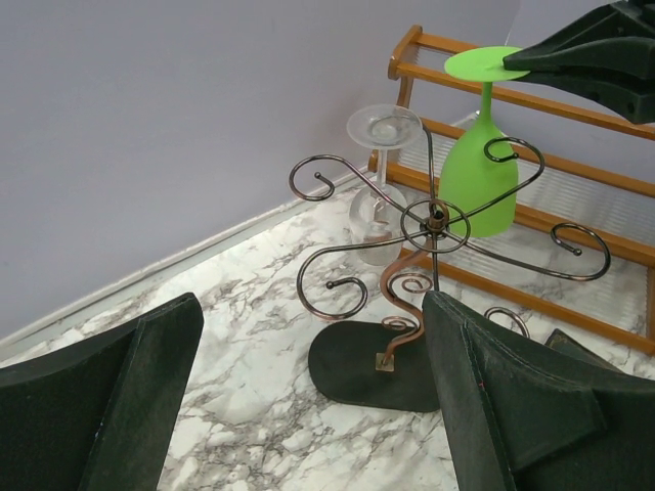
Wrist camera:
<question>Checking: how far is the spot at pixel (527, 280) from my camera right now?</question>
<answer>Roughly 0.669 metres.</answer>
<question>Taking depth into account, what's the distance between the spot at pixel (135, 95) and the spot at pixel (527, 280)?</question>
<answer>Roughly 0.643 metres.</answer>
<question>i need the depth for the spot at pixel (135, 95)</question>
<answer>Roughly 0.483 metres.</answer>
<question>what's the real distance the spot at pixel (186, 28) to the spot at pixel (394, 137)</question>
<answer>Roughly 0.292 metres.</answer>
<question>How far from the camera would you say the spot at pixel (394, 137) is?</question>
<answer>Roughly 0.371 metres.</answer>
